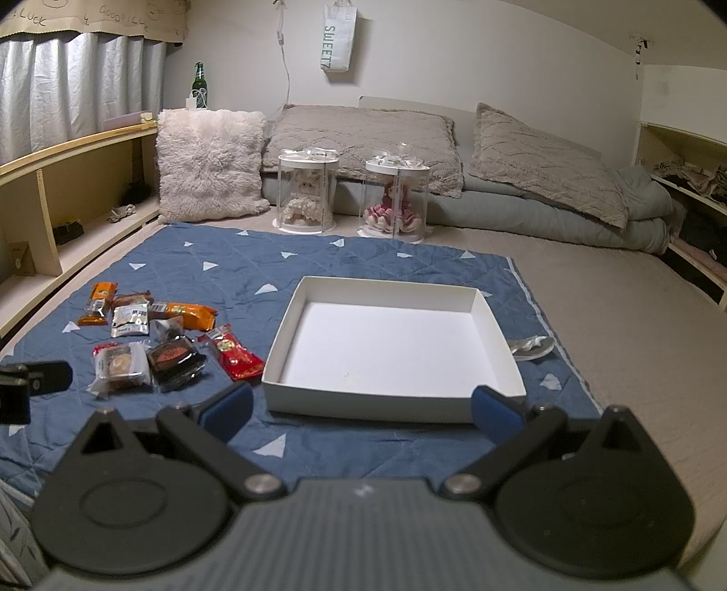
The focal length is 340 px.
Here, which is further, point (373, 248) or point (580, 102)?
point (580, 102)

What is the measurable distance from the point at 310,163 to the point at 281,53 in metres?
0.773

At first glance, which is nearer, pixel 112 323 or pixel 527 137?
pixel 112 323

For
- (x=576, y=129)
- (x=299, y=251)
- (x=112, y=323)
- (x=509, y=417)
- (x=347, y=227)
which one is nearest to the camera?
(x=509, y=417)

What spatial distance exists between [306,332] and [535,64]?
1526 mm

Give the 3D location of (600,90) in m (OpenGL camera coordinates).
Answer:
(1.140, 1.064, -1.068)

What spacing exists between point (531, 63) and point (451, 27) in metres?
0.395

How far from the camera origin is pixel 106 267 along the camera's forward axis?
2.055 feet

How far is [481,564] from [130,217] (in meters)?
1.147

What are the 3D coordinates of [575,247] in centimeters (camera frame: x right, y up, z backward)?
(80.3, 23.9, -109.4)

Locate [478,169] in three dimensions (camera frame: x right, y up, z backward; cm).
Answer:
(40.9, 50.9, -110.0)

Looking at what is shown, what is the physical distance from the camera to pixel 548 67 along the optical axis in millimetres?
1064

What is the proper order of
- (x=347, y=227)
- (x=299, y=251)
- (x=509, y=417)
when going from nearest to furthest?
(x=509, y=417) < (x=299, y=251) < (x=347, y=227)

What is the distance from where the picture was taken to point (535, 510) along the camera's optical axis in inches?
1.79

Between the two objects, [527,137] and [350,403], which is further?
[527,137]

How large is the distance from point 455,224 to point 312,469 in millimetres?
999

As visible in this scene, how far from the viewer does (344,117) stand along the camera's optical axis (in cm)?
116.4

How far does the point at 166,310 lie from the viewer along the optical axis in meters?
0.497

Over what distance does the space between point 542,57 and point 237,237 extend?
150.2cm

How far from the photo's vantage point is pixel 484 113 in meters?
1.196

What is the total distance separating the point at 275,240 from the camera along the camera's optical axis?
84.1 centimetres

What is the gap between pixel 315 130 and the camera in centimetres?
107.7

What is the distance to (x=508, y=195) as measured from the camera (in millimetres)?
1096
